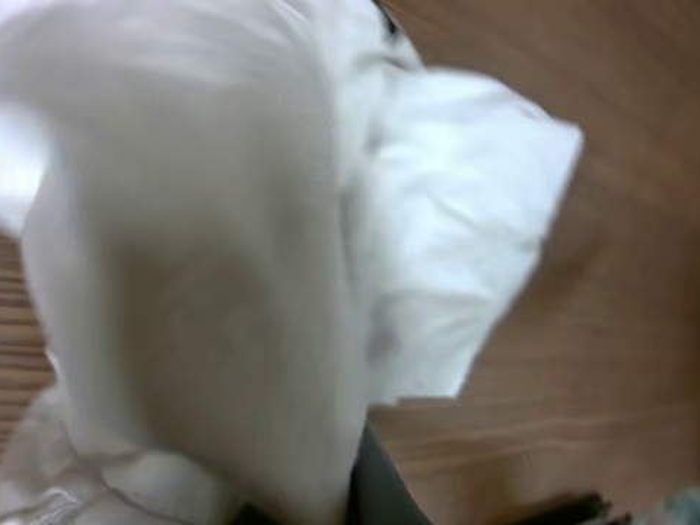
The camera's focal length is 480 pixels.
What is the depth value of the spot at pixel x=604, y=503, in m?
0.598
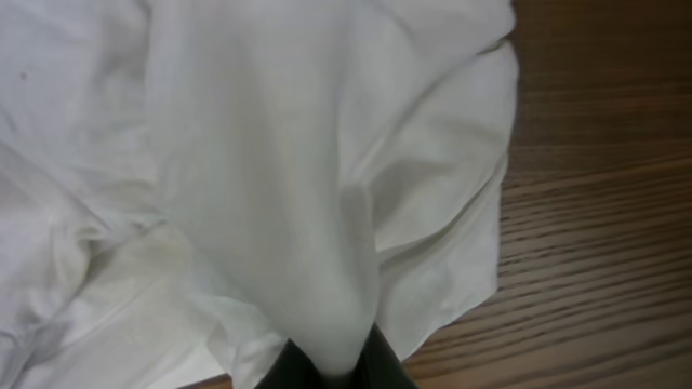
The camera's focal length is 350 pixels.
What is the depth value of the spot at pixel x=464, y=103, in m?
0.161
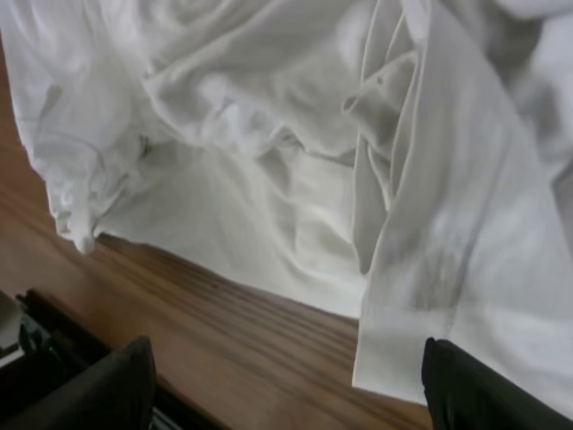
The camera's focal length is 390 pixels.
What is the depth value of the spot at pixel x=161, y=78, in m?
0.146
